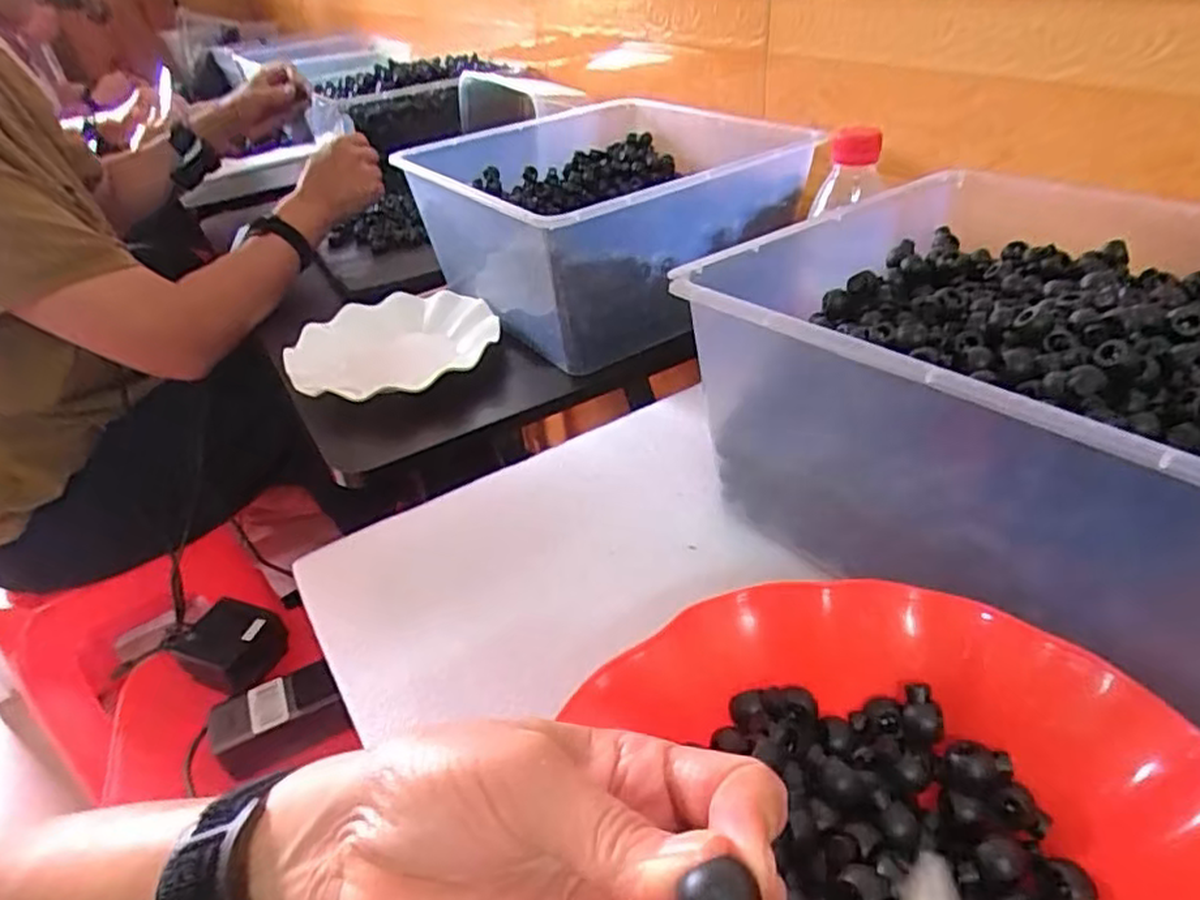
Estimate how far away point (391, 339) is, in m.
0.638
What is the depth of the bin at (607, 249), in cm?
71.5
